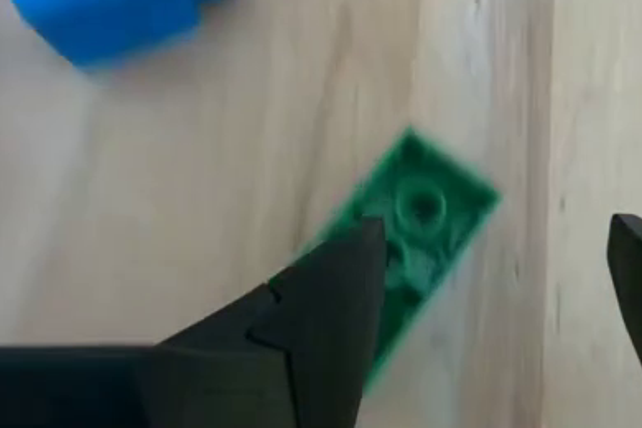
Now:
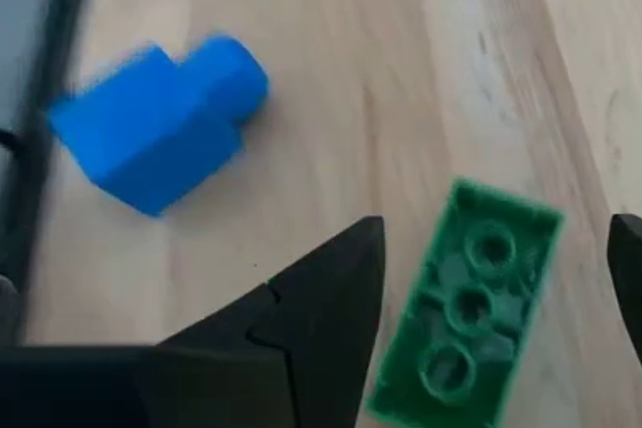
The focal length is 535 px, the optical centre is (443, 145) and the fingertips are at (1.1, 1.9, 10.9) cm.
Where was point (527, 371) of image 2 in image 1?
[419, 334]
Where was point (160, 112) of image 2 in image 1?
out of view
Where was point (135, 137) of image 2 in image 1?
out of view
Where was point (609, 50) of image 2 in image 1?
[600, 48]
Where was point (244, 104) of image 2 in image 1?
out of view
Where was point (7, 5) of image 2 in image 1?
out of view
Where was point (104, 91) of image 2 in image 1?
out of view
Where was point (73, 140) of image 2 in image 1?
out of view
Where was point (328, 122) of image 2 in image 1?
[297, 30]
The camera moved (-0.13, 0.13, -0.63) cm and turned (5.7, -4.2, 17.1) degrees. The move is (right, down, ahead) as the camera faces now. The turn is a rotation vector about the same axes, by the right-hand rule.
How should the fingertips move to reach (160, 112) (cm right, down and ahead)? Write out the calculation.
In image 1: out of view, so can't triangulate
Depth ≈ 15.6 cm
Right of the camera = (x − centre x) × depth / focal length = (160 − 443) × 15.6 / 535 = -8.3 cm
Down from the camera = (y − centre y) × depth / focal length = (112 − 145) × 15.6 / 535 = -1.0 cm
From the fingertips = (right, down, depth) − fingertips = (-8.3, -1.0, 15.6) − (1.1, 1.9, 10.9) = (-9.4, -2.9, 4.7) cm
Is that point where the fingertips would close? no
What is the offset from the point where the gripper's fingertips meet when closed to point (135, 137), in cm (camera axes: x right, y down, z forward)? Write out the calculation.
In image 1: out of view, so can't triangulate
Depth ≈ 15.2 cm
Right of the camera = (x − centre x) × depth / focal length = (135 − 443) × 15.2 / 535 = -8.8 cm
Down from the camera = (y − centre y) × depth / focal length = (137 − 145) × 15.2 / 535 = -0.2 cm
From the fingertips = (right, down, depth) − fingertips = (-8.8, -0.2, 15.2) − (1.1, 1.9, 10.9) = (-9.9, -2.1, 4.3) cm
Is that point where the fingertips would close? no
